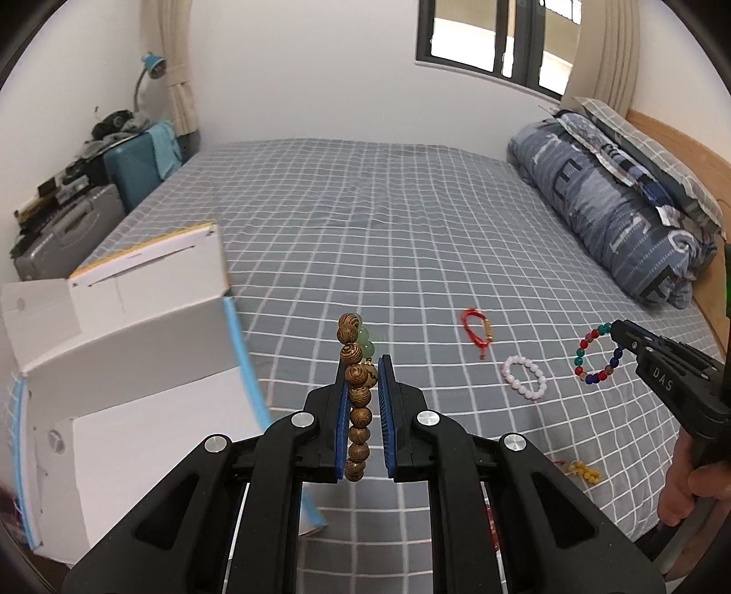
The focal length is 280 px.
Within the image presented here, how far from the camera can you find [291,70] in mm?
816

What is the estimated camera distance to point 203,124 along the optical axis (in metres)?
0.943

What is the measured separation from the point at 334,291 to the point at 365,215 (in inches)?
11.79

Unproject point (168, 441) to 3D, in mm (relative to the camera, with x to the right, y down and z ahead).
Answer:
(-230, 166, 240)

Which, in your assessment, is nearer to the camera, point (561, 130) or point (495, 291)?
point (495, 291)

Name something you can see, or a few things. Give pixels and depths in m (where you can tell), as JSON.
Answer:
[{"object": "pale pink bead bracelet", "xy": [524, 378]}, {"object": "grey checked bed sheet", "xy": [389, 229], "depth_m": 0.632}, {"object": "red cord bracelet", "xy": [478, 330]}, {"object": "open white box", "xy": [137, 347], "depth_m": 0.230}]

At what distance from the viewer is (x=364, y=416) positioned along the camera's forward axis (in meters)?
0.103

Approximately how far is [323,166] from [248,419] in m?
0.853

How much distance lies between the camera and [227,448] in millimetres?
60

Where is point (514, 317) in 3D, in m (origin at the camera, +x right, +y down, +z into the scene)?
(0.259, 0.029, 0.432)

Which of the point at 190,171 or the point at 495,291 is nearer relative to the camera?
the point at 495,291

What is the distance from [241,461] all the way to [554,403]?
40.0 cm

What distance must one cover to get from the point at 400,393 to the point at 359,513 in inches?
8.61

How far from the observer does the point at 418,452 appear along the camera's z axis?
66 millimetres

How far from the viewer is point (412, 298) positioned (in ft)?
1.495

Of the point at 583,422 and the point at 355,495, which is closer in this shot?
the point at 355,495

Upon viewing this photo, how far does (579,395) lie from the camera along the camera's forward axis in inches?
12.33

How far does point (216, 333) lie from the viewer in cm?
28.0
